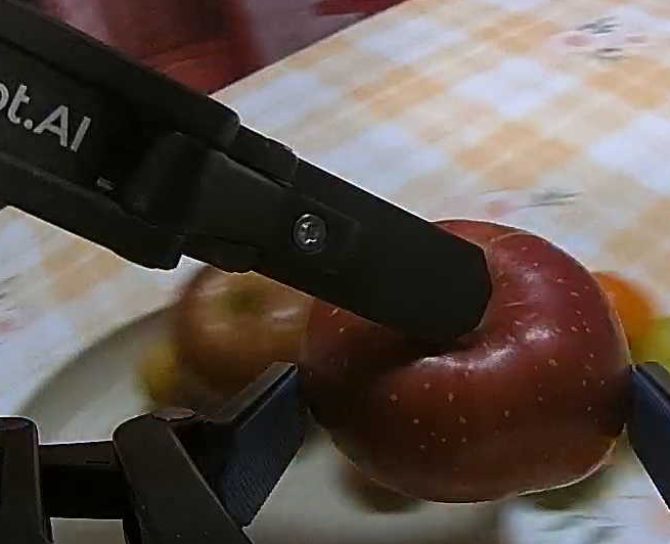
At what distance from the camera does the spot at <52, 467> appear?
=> about 3.6 in
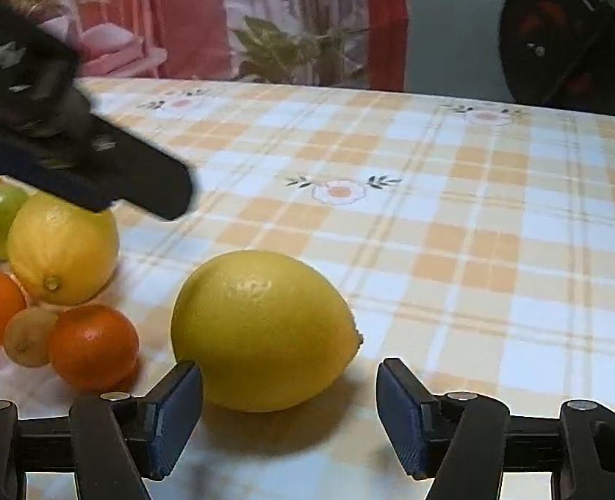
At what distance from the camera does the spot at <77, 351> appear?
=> about 7.6 in
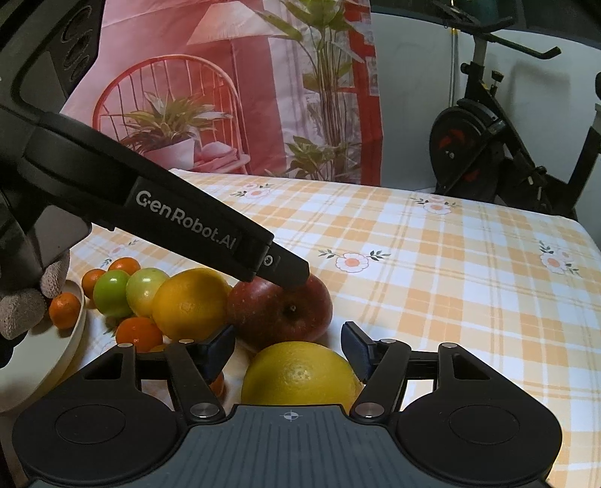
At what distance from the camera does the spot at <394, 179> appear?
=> about 54.4 in
